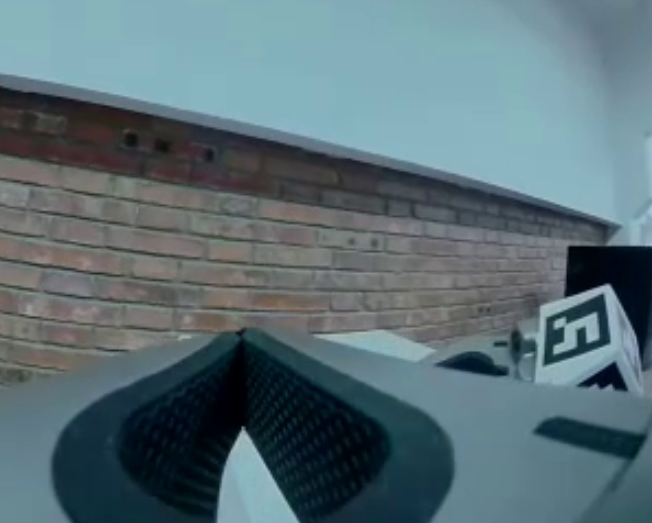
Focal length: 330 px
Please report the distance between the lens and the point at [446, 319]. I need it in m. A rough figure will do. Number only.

1.32

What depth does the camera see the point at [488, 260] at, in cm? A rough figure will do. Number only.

147

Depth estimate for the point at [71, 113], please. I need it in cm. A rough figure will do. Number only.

55

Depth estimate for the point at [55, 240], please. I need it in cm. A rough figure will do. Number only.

58

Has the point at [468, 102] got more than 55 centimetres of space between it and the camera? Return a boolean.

true

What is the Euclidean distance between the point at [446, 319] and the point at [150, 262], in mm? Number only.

1079

